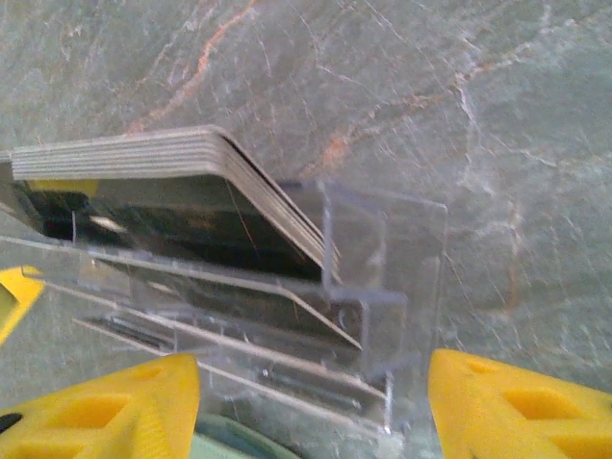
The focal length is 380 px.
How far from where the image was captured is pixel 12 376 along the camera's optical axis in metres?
0.38

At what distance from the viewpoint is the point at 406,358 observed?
163mm

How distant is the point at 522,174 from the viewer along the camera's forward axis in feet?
0.45

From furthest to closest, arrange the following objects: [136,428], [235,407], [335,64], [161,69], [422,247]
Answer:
[161,69] > [235,407] > [335,64] > [422,247] > [136,428]

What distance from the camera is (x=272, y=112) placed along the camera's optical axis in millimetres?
202

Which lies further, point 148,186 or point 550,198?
point 550,198

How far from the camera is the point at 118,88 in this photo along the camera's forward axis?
0.923ft

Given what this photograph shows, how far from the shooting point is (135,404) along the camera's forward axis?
6.7 centimetres

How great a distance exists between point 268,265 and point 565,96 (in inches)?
4.77

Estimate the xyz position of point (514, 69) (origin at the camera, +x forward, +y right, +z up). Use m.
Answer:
(0.140, 0.079, 0.061)

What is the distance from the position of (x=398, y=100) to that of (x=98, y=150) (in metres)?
0.13

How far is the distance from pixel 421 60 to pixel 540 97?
4.9 centimetres

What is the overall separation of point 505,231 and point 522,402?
8.4 centimetres

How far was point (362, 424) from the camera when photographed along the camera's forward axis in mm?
170

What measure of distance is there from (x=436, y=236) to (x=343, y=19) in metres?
0.11

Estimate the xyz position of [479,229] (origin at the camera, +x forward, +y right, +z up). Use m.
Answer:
(0.147, 0.068, 0.000)

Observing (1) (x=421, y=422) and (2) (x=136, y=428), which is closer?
(2) (x=136, y=428)

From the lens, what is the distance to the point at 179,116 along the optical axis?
244 millimetres

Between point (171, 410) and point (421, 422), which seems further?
point (421, 422)

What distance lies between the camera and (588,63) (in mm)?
128

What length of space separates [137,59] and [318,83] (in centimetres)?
16.0

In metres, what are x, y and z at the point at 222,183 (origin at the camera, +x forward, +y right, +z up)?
(0.068, -0.015, 0.008)

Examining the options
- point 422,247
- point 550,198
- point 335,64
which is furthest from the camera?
point 335,64
